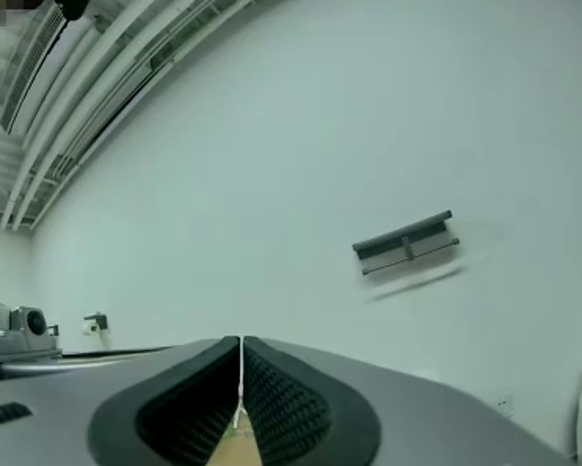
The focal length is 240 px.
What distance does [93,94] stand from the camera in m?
1.099

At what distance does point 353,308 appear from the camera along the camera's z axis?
746 millimetres

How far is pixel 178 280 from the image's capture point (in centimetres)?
102.3

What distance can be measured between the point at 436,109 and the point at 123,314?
1809 mm

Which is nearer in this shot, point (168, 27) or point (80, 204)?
point (168, 27)

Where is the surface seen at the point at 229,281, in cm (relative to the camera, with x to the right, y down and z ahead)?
(-24.1, 19.8, 91.8)

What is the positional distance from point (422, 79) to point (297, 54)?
0.561 meters

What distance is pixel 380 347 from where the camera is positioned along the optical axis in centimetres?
70.0

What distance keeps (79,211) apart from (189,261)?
1.513 m

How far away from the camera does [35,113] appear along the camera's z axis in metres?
1.068

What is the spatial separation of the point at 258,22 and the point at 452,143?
3.953 ft

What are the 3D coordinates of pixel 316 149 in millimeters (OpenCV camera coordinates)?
(99, -307, 858)

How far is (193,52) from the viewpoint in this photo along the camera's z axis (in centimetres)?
124.3

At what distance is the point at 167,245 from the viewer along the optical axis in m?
1.079

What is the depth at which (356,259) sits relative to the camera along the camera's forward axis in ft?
2.506

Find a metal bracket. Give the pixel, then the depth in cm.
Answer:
[407, 242], 63.9 cm

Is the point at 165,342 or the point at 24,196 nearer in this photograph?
the point at 165,342

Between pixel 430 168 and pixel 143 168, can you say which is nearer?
pixel 430 168
